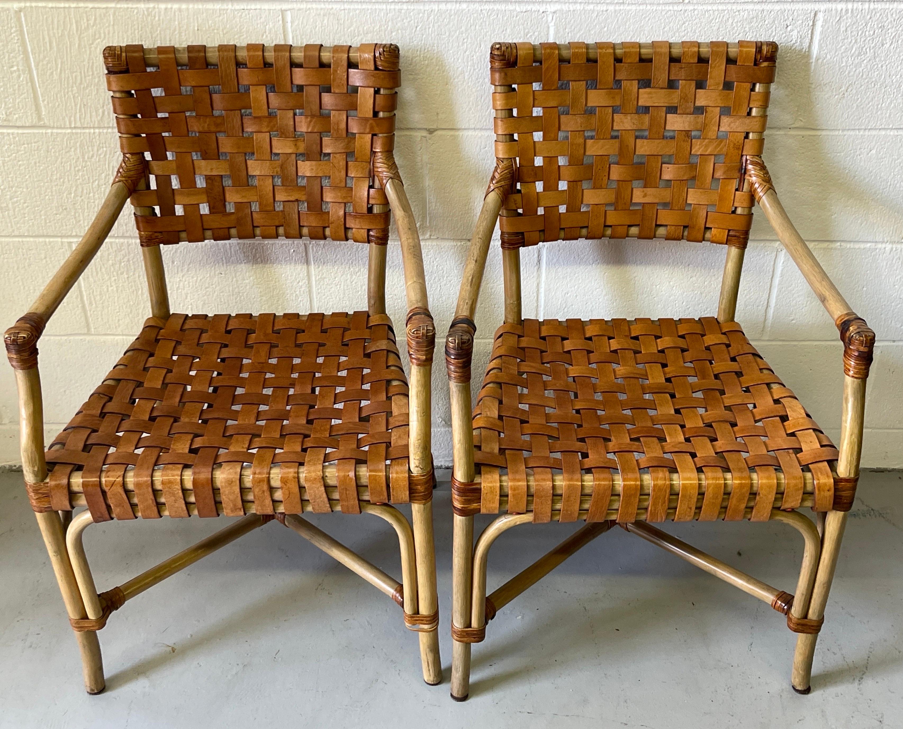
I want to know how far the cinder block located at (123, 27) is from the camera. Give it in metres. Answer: 1.89 m
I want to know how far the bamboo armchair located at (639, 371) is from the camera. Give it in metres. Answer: 1.83 m
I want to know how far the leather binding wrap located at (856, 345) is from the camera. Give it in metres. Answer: 1.62 m
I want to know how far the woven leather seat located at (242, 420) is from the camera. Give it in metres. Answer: 1.74 m
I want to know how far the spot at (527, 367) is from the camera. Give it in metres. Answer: 1.83 m
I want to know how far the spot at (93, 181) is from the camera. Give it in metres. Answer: 2.01 m
